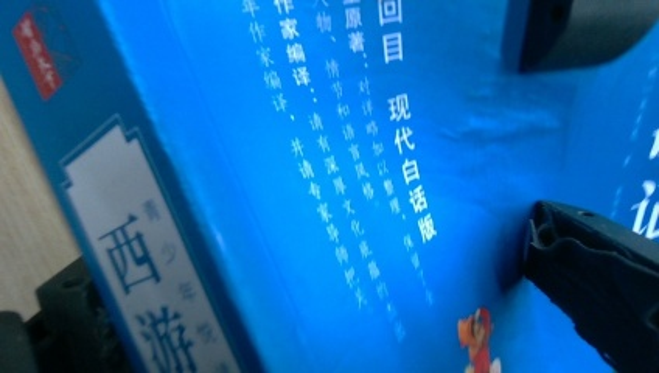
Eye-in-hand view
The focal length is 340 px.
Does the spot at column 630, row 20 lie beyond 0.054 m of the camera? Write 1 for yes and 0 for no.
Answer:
1
